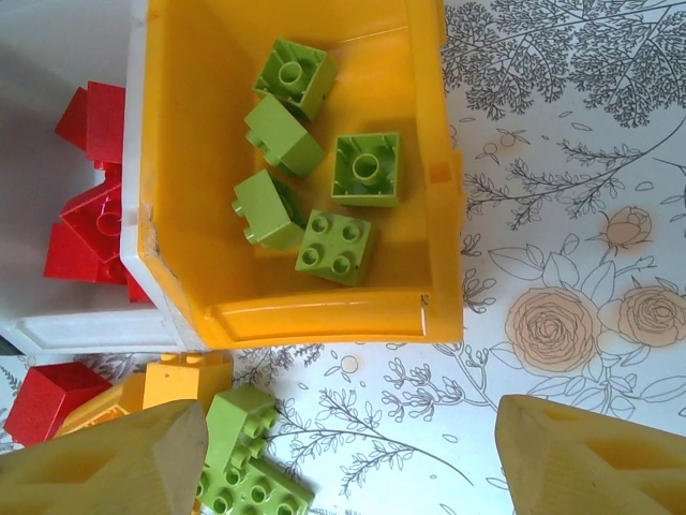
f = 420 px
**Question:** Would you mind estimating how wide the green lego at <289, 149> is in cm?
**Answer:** 2.3 cm

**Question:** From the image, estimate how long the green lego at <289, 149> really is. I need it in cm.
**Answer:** 4.2 cm

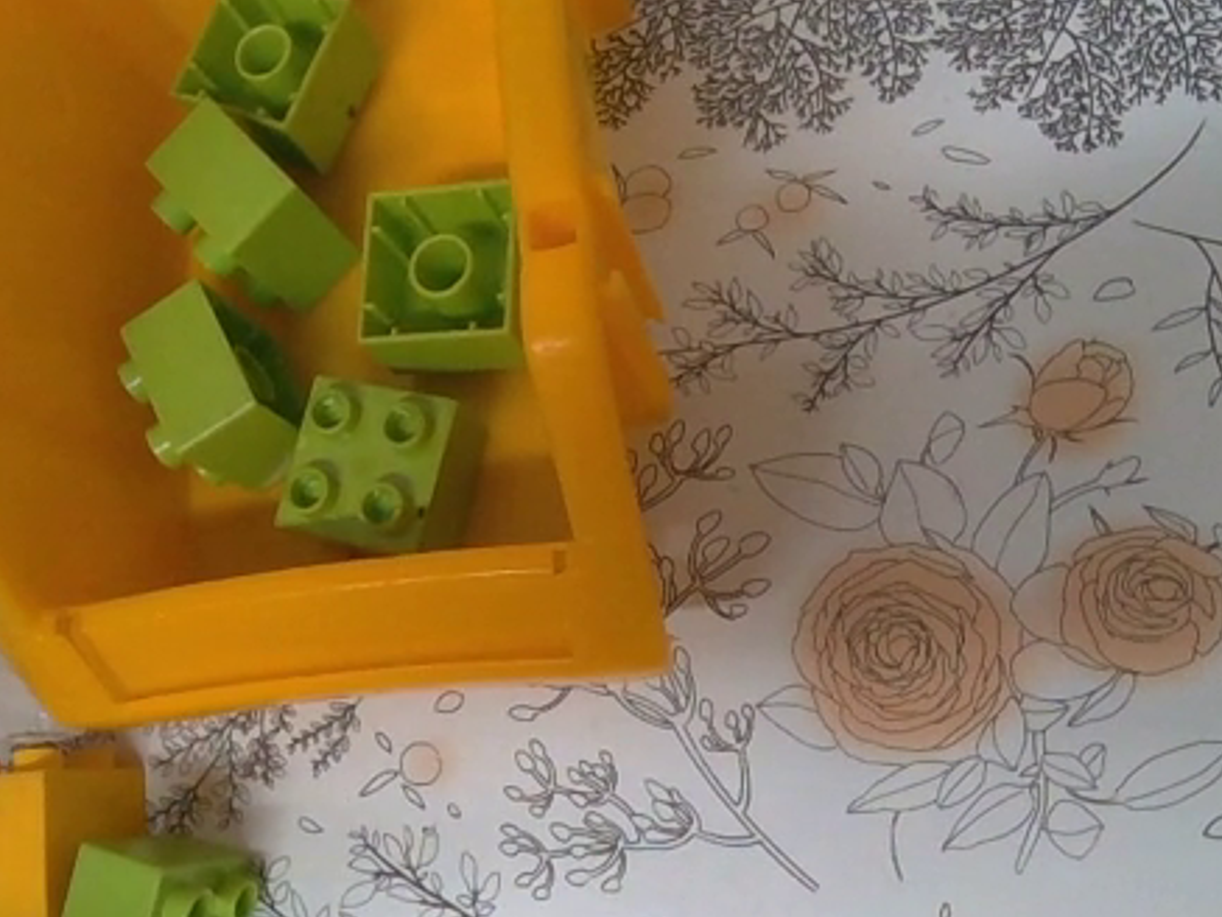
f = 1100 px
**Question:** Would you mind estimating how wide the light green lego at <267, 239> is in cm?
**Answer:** 2.4 cm

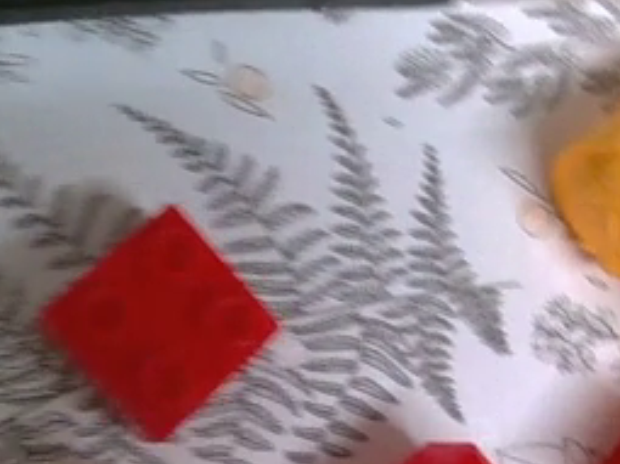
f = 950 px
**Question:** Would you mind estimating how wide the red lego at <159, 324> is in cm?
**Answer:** 3.1 cm

